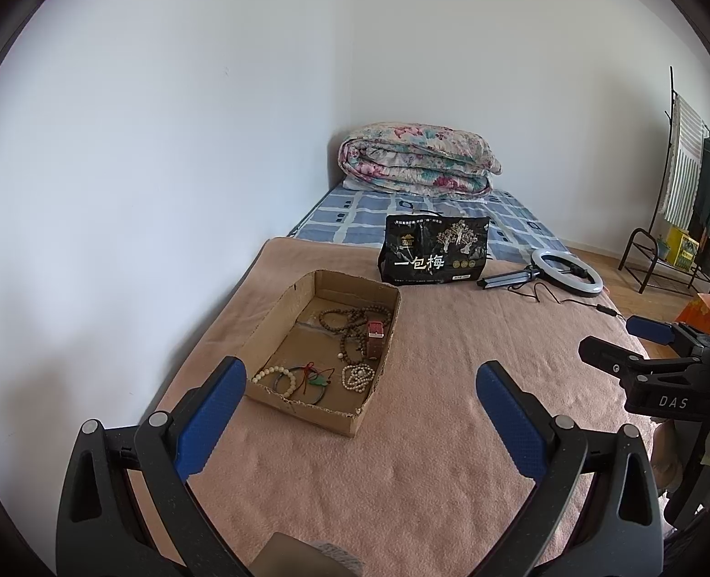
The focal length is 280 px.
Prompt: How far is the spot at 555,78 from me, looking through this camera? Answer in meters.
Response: 1.043 m

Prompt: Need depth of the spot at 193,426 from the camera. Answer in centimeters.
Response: 6.9 cm

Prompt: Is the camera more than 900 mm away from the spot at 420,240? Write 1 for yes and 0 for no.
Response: 0

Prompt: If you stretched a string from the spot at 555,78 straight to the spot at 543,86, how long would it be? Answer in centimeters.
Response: 13.7 cm

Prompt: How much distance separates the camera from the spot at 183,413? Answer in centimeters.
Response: 7.2 cm

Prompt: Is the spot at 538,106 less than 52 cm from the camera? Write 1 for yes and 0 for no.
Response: 0

